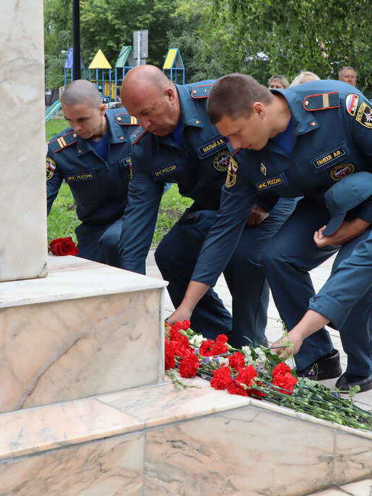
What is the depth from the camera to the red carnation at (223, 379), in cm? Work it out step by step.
Opposite edges: (222, 365), (222, 390)
True size parallel to the image plane ≈ 8.8 cm
Apparent size = 390 - 365 = 25 px
Focal length ≈ 850 px
Depth = focal length * true size / apparent size = 850 * 8.8 / 25 = 299.2 cm
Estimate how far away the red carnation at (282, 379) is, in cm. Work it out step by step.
Opposite edges: (273, 369), (293, 388)
True size parallel to the image plane ≈ 10.5 cm
Apparent size = sqrt((293 - 273)^2 + (388 - 369)^2) = 28 px
Depth = focal length * true size / apparent size = 850 * 10.5 / 28 = 318.8 cm
